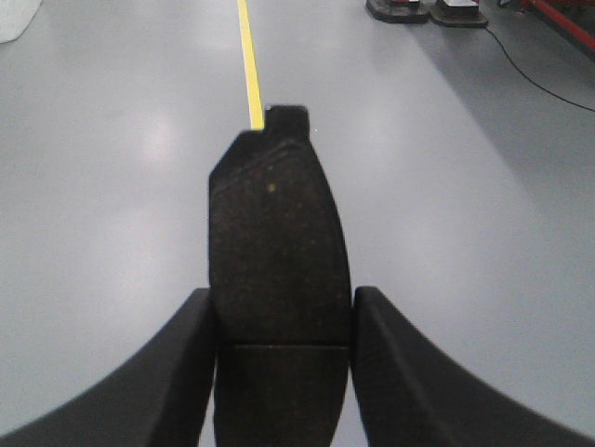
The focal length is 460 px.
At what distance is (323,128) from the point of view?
6.489ft

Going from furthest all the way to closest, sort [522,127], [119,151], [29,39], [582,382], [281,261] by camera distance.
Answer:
[29,39]
[522,127]
[119,151]
[582,382]
[281,261]

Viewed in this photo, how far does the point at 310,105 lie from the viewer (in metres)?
2.031

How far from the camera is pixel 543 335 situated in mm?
1288

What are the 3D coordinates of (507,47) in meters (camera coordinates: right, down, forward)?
(1.311, -0.933, 2.740)

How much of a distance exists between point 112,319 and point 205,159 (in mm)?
723

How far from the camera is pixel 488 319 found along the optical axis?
4.303ft

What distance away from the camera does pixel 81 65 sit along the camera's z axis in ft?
7.322

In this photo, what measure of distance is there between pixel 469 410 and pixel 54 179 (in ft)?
5.792

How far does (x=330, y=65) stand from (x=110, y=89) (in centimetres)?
110.4

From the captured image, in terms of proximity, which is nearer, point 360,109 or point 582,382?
point 582,382

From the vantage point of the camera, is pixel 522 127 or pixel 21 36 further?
pixel 21 36

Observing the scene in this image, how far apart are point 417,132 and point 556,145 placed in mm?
606

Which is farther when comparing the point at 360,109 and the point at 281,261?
the point at 360,109

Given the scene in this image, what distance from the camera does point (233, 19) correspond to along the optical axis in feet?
8.967

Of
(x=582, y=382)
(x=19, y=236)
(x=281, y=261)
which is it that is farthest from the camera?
(x=19, y=236)

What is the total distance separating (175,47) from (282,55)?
1.866 feet

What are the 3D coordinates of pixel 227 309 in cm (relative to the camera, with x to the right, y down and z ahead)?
(-1.5, 2.7, 11.8)

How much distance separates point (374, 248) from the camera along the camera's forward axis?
1.482m

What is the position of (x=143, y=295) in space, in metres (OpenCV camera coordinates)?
(-0.398, 0.253, 1.284)

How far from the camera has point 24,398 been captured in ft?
3.490

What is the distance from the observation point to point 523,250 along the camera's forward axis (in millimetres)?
1526

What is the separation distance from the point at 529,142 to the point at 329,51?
113.8 cm
